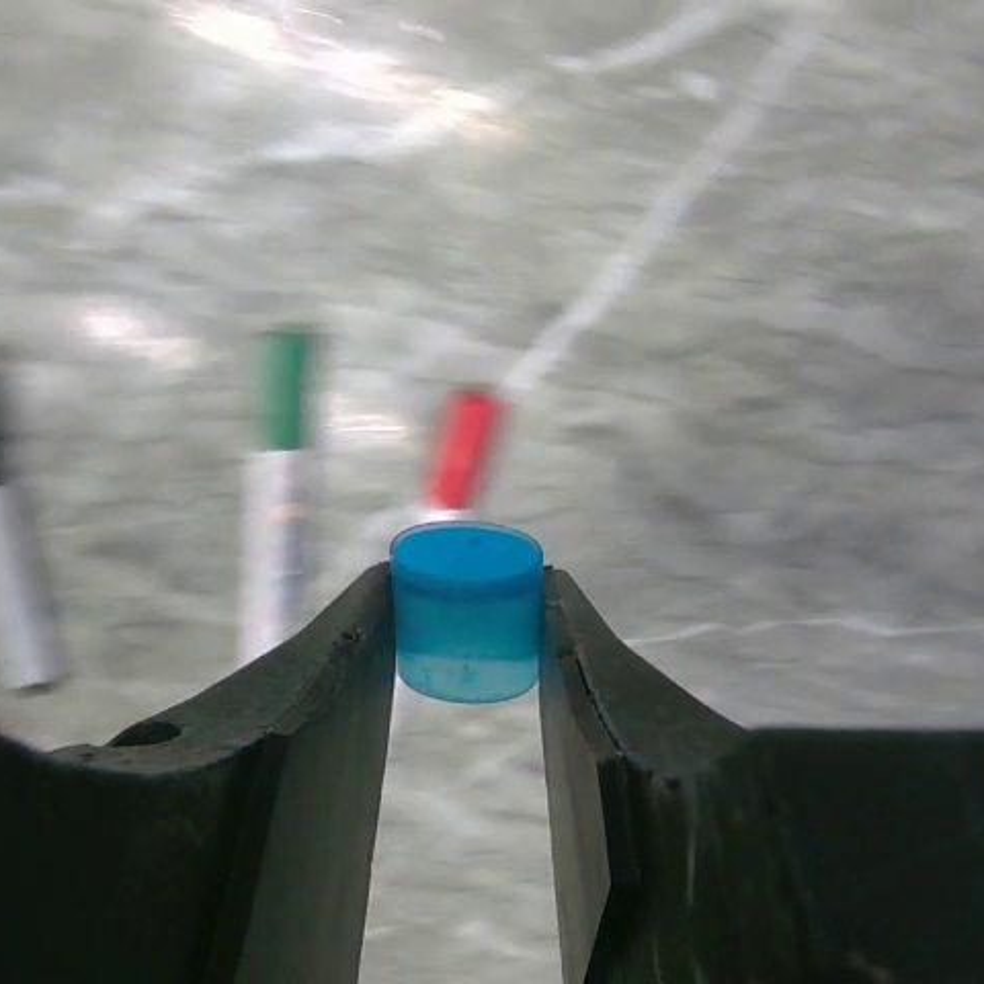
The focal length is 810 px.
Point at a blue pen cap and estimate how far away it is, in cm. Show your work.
Location: (468, 579)
Edges: (466, 523), (466, 702)
Span in the image = 702 - 523 = 179 px
Actual span ≈ 3.1 cm
Distance = focal length × actual span / span in the image = 810 × 3.1 / 179 = 14.0 cm
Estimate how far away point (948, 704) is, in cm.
21.5
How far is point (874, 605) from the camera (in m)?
0.210
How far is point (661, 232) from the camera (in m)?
0.193
